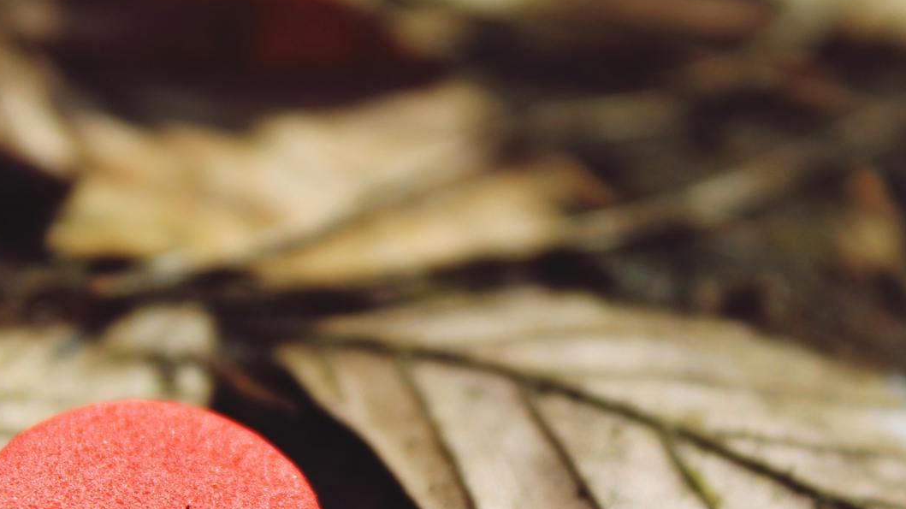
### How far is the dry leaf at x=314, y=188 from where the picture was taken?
6 inches.

